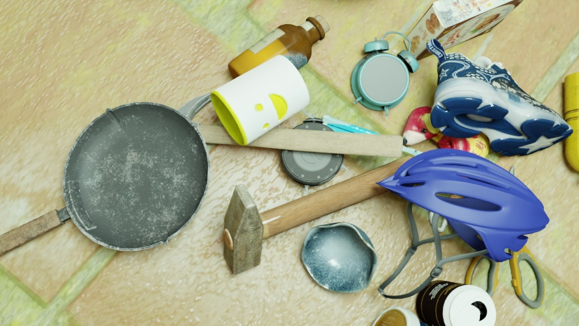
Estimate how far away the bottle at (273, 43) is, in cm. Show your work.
Edges: (228, 64), (324, 36)
Real size across the view: about 14.6 cm
Apparent size = sqrt((324 - 228)^2 + (64 - 36)^2) = 100 px
Focal length: about 600 px
Depth = focal length * real size / apparent size = 600 * 14.6 / 100 = 87.6 cm
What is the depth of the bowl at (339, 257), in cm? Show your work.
Edges: (301, 257), (377, 257)
Real size across the view: about 10.7 cm
Apparent size = 377 - 301 = 76 px
Depth = focal length * real size / apparent size = 600 * 10.7 / 76 = 84.5 cm
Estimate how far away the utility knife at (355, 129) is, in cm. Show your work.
Edges: (322, 119), (419, 154)
Real size across the view: about 15.2 cm
Apparent size = sqrt((419 - 322)^2 + (154 - 119)^2) = 103 px
Depth = focal length * real size / apparent size = 600 * 15.2 / 103 = 88.5 cm
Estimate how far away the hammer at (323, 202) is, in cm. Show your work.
Edges: (226, 263), (410, 157)
Real size across the view: about 29.3 cm
Apparent size = sqrt((410 - 226)^2 + (263 - 157)^2) = 212 px
Depth = focal length * real size / apparent size = 600 * 29.3 / 212 = 82.9 cm
